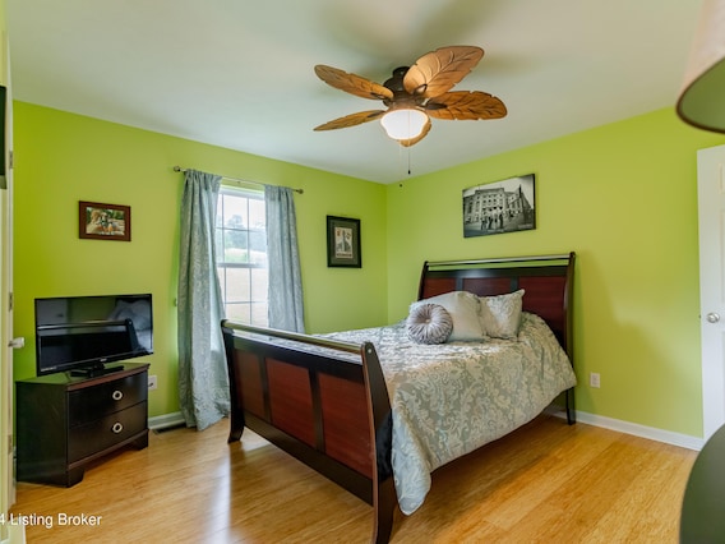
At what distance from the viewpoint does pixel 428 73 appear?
1778mm

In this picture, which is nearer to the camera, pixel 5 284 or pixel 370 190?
pixel 5 284

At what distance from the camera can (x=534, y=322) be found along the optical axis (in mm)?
3075

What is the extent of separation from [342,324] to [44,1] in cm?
343

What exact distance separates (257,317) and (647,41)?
140 inches

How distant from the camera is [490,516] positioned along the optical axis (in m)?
1.91

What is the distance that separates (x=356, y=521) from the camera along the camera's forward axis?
1.89 meters

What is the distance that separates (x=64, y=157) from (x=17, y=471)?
207 cm

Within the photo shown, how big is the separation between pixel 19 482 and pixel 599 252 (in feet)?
14.0

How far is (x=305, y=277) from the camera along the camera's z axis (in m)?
4.08

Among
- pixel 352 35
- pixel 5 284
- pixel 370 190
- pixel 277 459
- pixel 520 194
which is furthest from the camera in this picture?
pixel 370 190

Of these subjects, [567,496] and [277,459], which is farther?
[277,459]

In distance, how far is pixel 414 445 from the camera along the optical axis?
5.48ft

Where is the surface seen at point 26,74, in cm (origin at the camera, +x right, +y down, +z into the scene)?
(-200, -117, 230)

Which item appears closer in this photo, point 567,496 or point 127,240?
point 567,496

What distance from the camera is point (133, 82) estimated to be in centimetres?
240

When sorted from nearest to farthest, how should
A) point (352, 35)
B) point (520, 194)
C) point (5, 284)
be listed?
point (5, 284), point (352, 35), point (520, 194)

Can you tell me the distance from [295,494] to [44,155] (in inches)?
111

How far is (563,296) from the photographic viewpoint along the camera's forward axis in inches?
122

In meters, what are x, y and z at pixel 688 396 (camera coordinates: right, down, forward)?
(2.28, 0.87, 2.64)

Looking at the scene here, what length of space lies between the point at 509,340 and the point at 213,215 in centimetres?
264

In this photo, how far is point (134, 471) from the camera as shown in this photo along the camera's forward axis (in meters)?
2.42

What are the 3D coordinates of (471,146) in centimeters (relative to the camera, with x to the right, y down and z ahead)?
(100, -115, 349)
